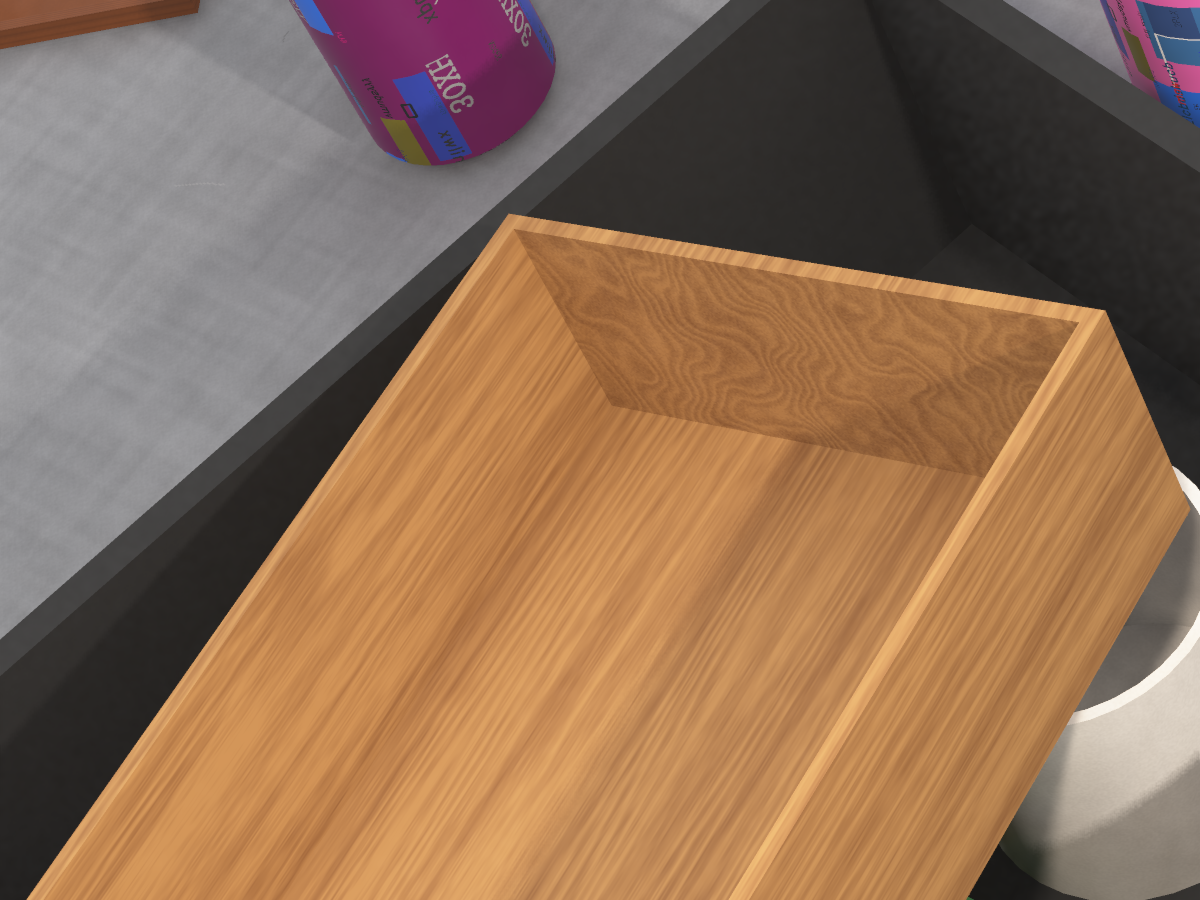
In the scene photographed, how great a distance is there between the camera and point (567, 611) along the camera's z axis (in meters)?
1.02

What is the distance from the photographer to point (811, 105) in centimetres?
109.0

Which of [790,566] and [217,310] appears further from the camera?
[217,310]

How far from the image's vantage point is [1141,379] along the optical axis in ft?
3.61

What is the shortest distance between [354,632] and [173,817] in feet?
0.22

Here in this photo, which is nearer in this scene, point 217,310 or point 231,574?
point 231,574

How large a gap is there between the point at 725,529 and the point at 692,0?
273 mm

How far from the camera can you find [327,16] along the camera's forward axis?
46.71 inches

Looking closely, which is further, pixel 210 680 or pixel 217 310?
pixel 217 310

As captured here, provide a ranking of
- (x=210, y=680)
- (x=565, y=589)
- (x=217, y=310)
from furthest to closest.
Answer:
(x=217, y=310) > (x=565, y=589) > (x=210, y=680)

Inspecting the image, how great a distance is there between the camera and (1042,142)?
105.5 centimetres

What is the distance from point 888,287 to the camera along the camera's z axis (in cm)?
95.5

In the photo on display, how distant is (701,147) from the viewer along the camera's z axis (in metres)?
1.07

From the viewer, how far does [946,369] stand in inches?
38.08

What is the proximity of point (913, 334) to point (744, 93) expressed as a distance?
0.13 m

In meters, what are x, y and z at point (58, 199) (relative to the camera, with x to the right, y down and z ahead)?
(-0.164, -0.076, 1.289)

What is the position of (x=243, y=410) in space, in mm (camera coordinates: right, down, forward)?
(-101, -11, 1210)

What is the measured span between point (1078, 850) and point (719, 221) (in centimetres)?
19.7

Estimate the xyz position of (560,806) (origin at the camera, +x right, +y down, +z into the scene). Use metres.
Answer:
(-0.009, 0.082, 0.976)

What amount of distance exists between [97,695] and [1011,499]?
0.838 feet

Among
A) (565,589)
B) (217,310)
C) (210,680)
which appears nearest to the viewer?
(210,680)

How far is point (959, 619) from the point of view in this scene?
89.6cm

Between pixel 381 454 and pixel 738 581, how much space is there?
0.09 metres
